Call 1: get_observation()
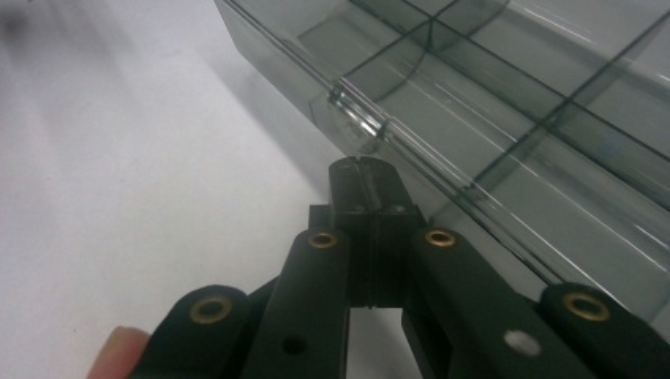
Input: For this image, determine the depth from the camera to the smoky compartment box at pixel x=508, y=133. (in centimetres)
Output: 13.5 cm
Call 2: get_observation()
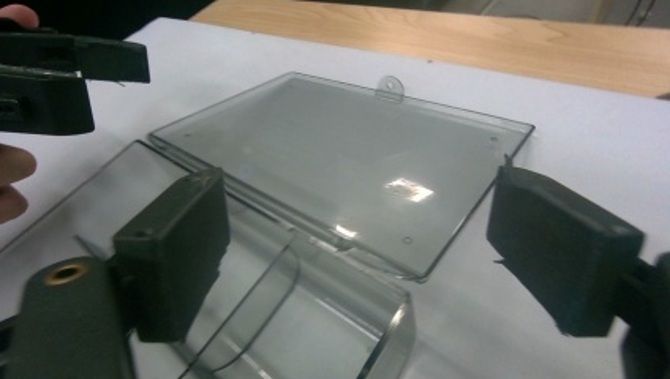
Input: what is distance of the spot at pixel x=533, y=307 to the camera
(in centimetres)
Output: 13.4 cm
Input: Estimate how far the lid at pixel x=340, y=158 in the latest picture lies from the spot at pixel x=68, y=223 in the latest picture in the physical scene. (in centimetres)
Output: 15.5 cm
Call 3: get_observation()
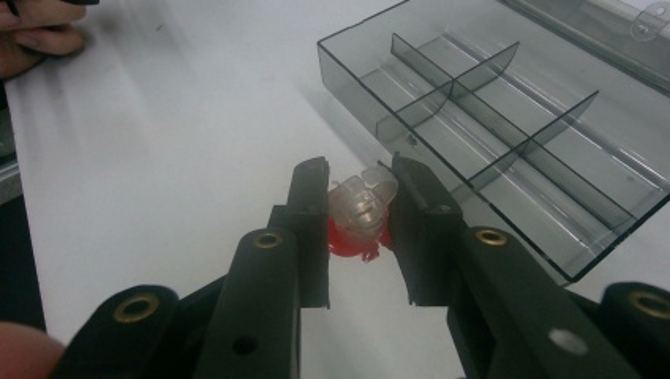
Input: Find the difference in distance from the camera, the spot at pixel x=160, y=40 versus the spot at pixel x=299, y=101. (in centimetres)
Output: 4.8 cm
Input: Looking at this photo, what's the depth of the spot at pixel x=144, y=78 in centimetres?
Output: 27.2 cm
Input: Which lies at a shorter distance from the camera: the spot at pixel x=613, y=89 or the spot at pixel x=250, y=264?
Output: the spot at pixel x=250, y=264
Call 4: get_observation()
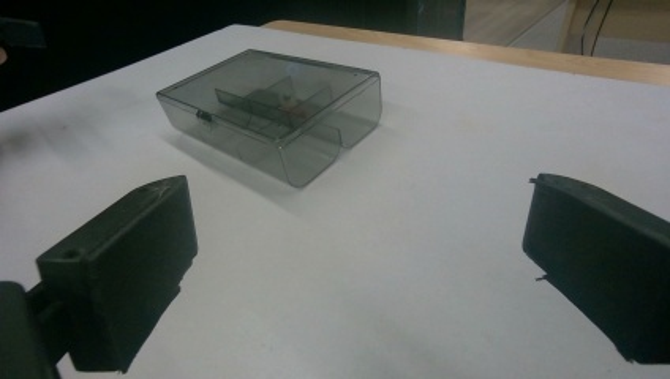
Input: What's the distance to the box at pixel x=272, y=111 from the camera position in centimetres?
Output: 32.4 cm
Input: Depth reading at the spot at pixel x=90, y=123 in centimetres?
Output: 41.9 cm
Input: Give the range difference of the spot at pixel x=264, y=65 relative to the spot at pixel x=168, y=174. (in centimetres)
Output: 8.0 cm
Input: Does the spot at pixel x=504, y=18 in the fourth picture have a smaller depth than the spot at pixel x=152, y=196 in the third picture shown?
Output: nope
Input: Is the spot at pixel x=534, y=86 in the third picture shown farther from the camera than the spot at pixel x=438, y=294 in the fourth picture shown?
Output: yep
